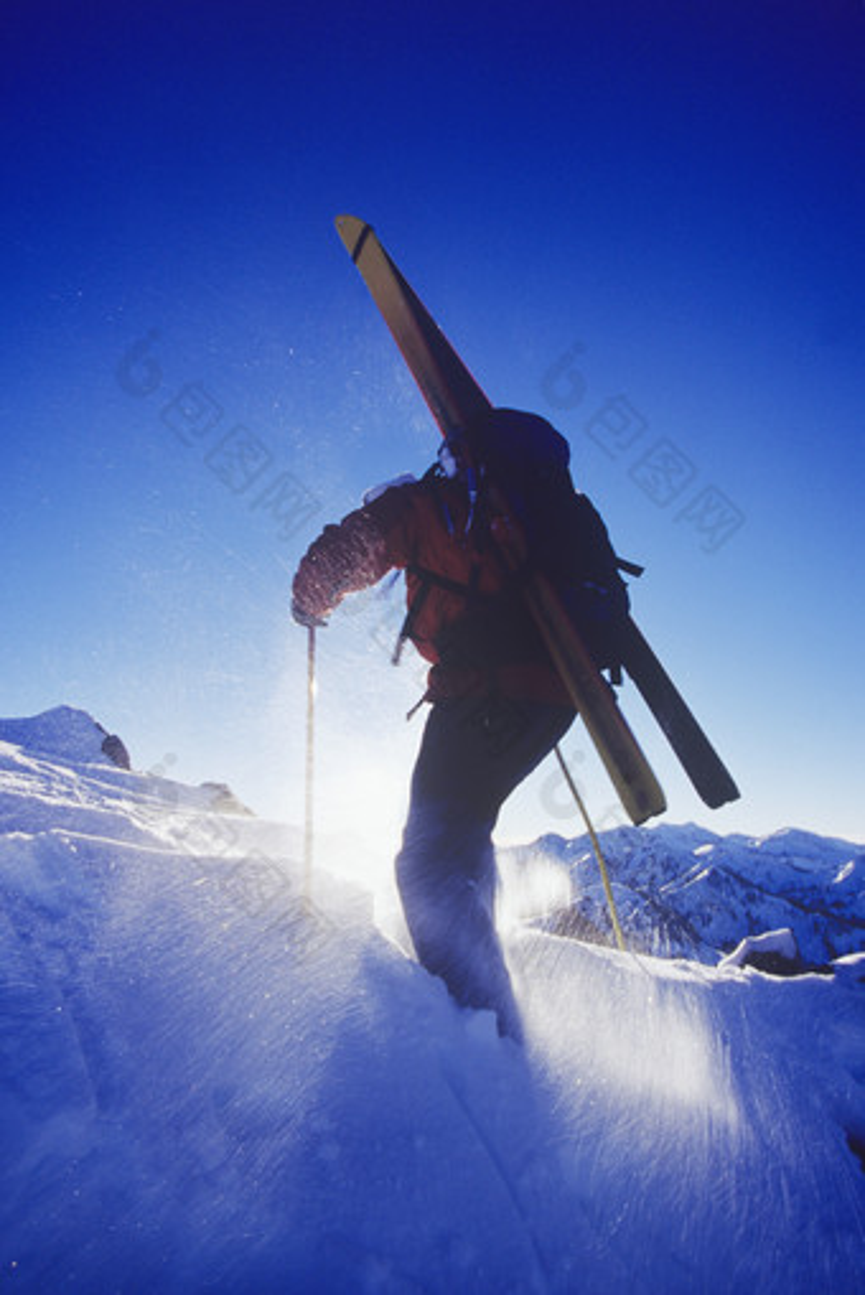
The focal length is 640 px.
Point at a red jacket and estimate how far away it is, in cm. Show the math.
Position in the image: (436, 588)
Opposite edges: (347, 517), (568, 700)
Size in pixels = √((568 - 347)² + (700 - 517)²) = 287 px
Actual size ≈ 71.0 cm
Distance from the camera = focal length × actual size / size in pixels = 640 × 71.0 / 287 = 158.3 cm
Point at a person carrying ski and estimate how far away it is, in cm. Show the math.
Position in the image: (466, 670)
Opposite edges: (466, 1006), (492, 410)
Size in pixels = √((492 - 466)² + (1006 - 410)²) = 597 px
Actual size ≈ 142.8 cm
Distance from the camera = focal length × actual size / size in pixels = 640 × 142.8 / 597 = 153.1 cm
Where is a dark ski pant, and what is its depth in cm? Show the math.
Position in the image: (464, 838)
Opposite edges: (456, 1001), (487, 695)
Size in pixels = √((487 - 456)² + (1001 - 695)²) = 308 px
Actual size ≈ 70.4 cm
Distance from the camera = focal length × actual size / size in pixels = 640 × 70.4 / 308 = 146.3 cm
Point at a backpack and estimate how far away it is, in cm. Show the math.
Position in the image: (558, 525)
Opposite edges: (497, 410), (619, 680)
Size in pixels = √((619 - 497)² + (680 - 410)²) = 296 px
Actual size ≈ 74.7 cm
Distance from the camera = focal length × actual size / size in pixels = 640 × 74.7 / 296 = 161.5 cm
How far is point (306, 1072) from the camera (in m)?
0.890
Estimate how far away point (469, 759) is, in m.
1.491
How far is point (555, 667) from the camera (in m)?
1.566
